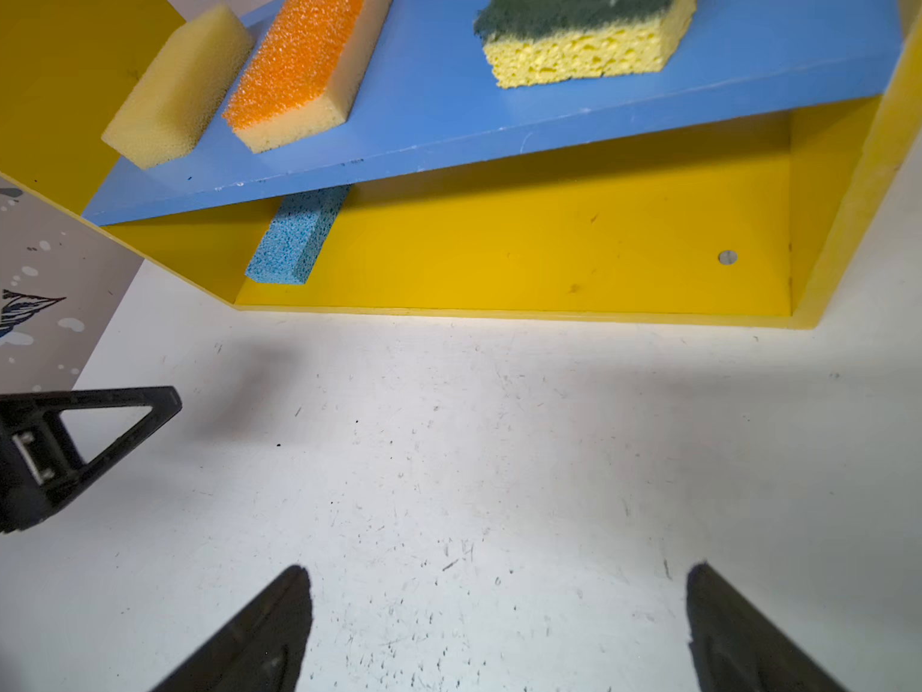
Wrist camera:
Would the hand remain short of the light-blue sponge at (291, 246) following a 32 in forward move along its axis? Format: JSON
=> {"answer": false}
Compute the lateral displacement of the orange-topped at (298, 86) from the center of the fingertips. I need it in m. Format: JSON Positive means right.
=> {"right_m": -0.097}
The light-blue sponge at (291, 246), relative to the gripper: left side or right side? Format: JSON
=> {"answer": "left"}
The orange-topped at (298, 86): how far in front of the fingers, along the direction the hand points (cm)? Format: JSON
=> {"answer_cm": 16.2}
